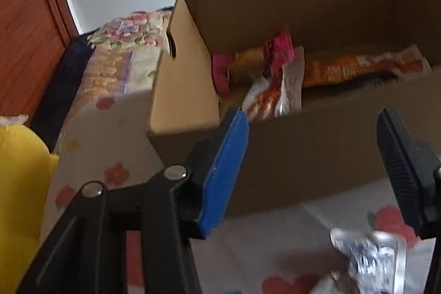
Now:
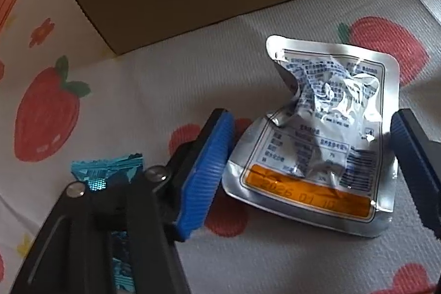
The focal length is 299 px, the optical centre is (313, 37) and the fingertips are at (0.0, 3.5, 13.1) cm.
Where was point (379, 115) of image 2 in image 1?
[392, 272]
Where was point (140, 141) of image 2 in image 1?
[238, 283]
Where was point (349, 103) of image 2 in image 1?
[376, 267]
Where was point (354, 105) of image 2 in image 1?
[379, 268]
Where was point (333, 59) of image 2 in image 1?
[367, 241]
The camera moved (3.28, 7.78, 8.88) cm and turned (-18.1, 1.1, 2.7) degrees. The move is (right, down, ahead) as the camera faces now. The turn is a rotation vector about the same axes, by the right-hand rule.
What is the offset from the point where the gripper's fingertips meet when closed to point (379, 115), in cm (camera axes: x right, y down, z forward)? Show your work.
In image 1: (392, 272)
Lens distortion: too large to triangulate
Estimated depth ≈ 12.0 cm
Right of the camera ≈ 2.8 cm
Down from the camera ≈ 3.3 cm
Offset = (right, down, depth) − fingertips = (2.8, 3.3, 12.0) − (0.0, 3.5, 13.1) = (2.8, -0.2, -1.1) cm
If I closed now, would that point be between the fingertips? maybe
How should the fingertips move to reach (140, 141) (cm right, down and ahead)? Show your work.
In image 1: (238, 283)
Lens distortion: too large to triangulate
Estimated depth ≈ 12.2 cm
Right of the camera ≈ -8.4 cm
Down from the camera ≈ 5.1 cm
Offset = (right, down, depth) − fingertips = (-8.4, 5.1, 12.2) − (0.0, 3.5, 13.1) = (-8.4, 1.6, -0.9) cm
If I closed now, would that point be between the fingertips? no
